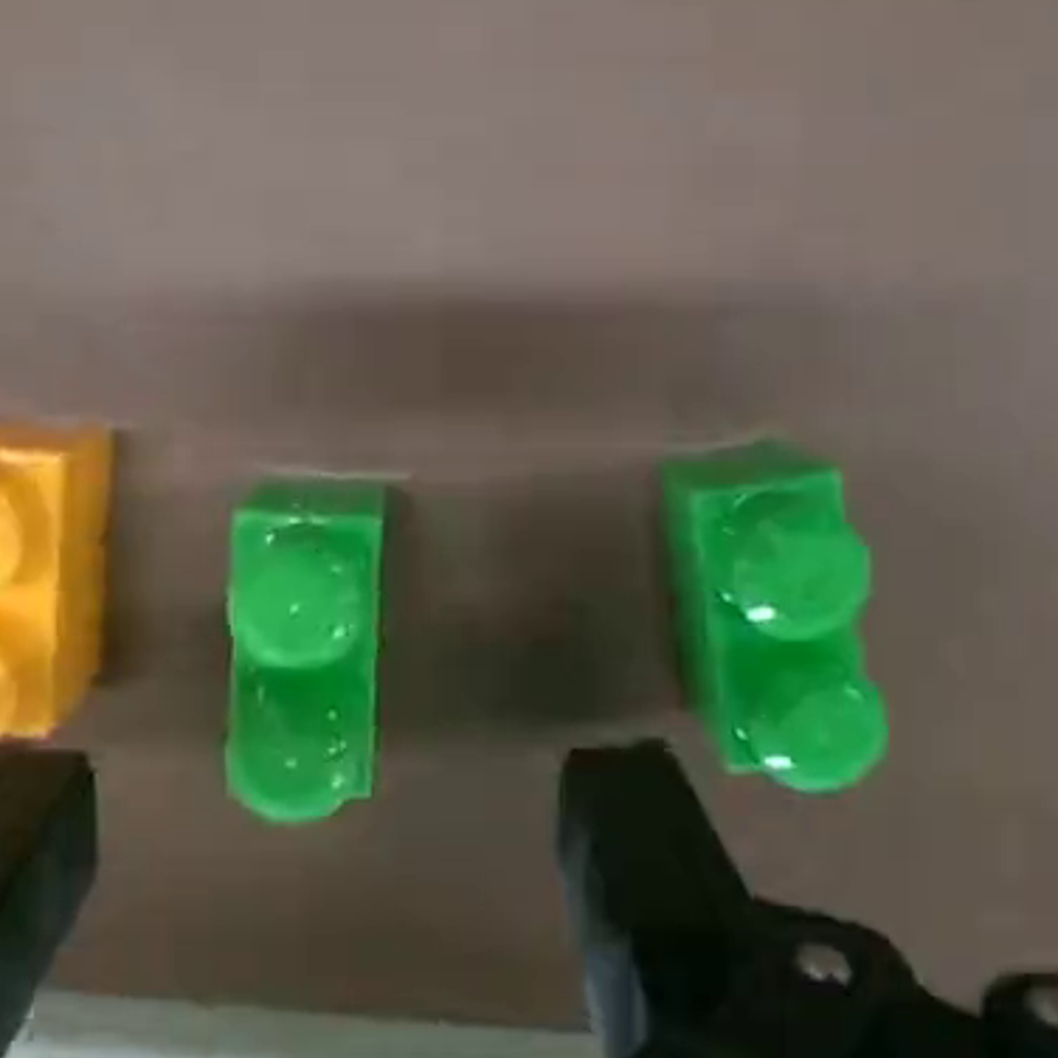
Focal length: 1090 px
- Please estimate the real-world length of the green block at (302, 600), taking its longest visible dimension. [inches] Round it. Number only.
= 3
